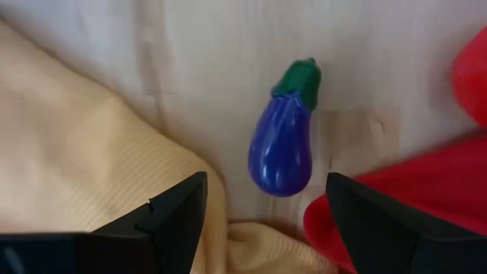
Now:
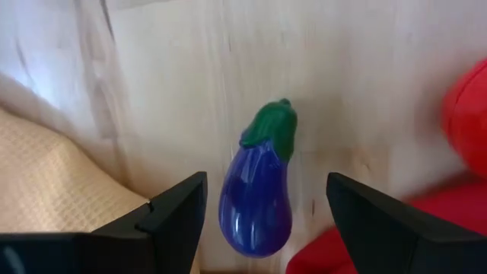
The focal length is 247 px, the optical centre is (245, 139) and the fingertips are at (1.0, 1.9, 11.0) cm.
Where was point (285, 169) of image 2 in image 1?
[309, 117]
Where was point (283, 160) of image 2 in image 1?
[307, 109]
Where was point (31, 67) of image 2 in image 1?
[89, 32]
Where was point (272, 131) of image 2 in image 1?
[299, 84]
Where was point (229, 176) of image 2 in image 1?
[260, 123]
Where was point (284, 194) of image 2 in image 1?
[306, 141]
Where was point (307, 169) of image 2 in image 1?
[328, 127]
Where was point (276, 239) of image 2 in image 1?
[297, 182]
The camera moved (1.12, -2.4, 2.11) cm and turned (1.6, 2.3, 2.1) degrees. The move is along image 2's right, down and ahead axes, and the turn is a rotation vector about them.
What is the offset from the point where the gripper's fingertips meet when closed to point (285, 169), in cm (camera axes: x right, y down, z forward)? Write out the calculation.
In image 1: (309, 117)
Lens distortion: small
With the camera's turn undone = (309, 117) rotated by (-1.6, -2.3, -2.1) degrees = (298, 122)
Parallax in y = 122 - 169 = -47 px
Pixels from centre = 122 - 139 = -17 px
Depth = (focal length · move down - pixels from centre · move ahead) / parallax = (247 · (-2.4) - (-17) · 2.11) / (-47) = (-592.8 - (-35.87)) / (-47) = -556.93 / (-47) = 11.8 cm
Right of the camera = (x - centre x) · depth / focal length = (285 - 245) · 11.8 / 247 = 1.9 cm
Down from the camera = (y - centre y) · depth / focal length = (169 - 139) · 11.8 / 247 = 1.4 cm
From the fingertips = (right, down, depth) - fingertips = (1.9, 1.4, 11.8) - (1.0, 1.9, 11.0) = (0.9, -0.5, 0.8) cm
Is that point where the fingertips would close? maybe
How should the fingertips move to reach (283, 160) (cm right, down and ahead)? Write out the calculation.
In image 1: (307, 109)
Lens distortion: small
With the camera's turn undone = (307, 109) rotated by (-1.6, -2.3, -2.1) degrees = (295, 114)
Parallax in y = 114 - 160 = -46 px
Pixels from centre = 114 - 139 = -25 px
Depth = (focal length · move down - pixels from centre · move ahead) / parallax = (247 · (-2.4) - (-25) · 2.11) / (-46) = (-592.8 - (-52.75)) / (-46) = -540.05 / (-46) = 11.7 cm
Right of the camera = (x - centre x) · depth / focal length = (283 - 245) · 11.7 / 247 = 1.8 cm
Down from the camera = (y - centre y) · depth / focal length = (160 - 139) · 11.7 / 247 = 1.0 cm
From the fingertips = (right, down, depth) - fingertips = (1.8, 1.0, 11.7) - (1.0, 1.9, 11.0) = (0.8, -0.9, 0.7) cm
Is that point where the fingertips would close? maybe
